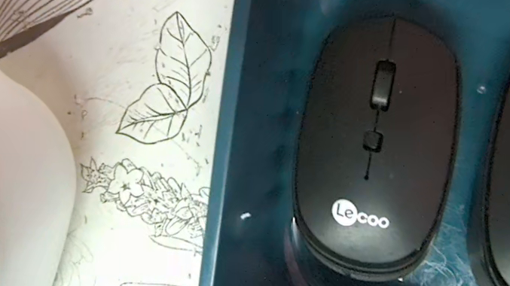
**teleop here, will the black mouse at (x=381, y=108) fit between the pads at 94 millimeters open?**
Yes.

